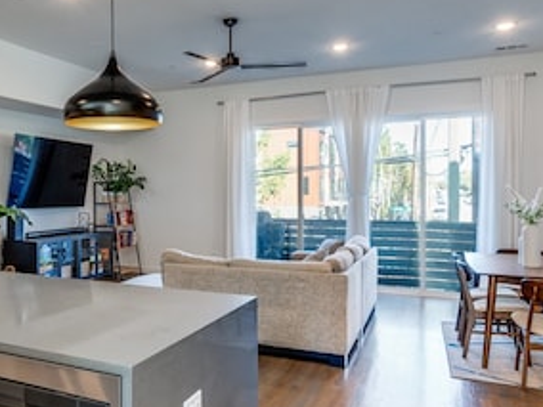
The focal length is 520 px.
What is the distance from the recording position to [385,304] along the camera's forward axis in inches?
268

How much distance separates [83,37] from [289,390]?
3.98m

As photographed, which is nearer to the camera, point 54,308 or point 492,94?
point 54,308

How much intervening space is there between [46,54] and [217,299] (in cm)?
482

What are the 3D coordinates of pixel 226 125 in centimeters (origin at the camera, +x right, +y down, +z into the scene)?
(-71, -114, 762)

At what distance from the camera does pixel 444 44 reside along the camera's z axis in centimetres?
623

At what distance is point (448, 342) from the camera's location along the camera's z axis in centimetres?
517

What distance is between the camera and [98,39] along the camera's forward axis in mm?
5285

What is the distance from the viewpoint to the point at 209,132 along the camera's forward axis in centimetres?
783

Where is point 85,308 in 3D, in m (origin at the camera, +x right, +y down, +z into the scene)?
(-0.73, 0.41, 1.91)

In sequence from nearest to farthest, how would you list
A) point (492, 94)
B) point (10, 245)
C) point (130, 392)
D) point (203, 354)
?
1. point (130, 392)
2. point (203, 354)
3. point (10, 245)
4. point (492, 94)

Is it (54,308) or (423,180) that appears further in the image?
(423,180)

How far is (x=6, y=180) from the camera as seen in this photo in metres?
5.93

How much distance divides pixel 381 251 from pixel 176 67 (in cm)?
364

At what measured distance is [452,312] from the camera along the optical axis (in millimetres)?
6503

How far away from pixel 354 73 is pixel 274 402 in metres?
4.94

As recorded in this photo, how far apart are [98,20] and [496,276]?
3926 mm

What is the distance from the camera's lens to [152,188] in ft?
26.4

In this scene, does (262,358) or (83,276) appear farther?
(83,276)

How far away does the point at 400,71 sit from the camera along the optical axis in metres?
7.19

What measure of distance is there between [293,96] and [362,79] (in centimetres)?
92

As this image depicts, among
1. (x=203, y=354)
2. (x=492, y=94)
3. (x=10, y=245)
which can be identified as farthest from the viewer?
(x=492, y=94)

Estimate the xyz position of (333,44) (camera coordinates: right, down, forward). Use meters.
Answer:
(0.60, -1.73, 5.94)
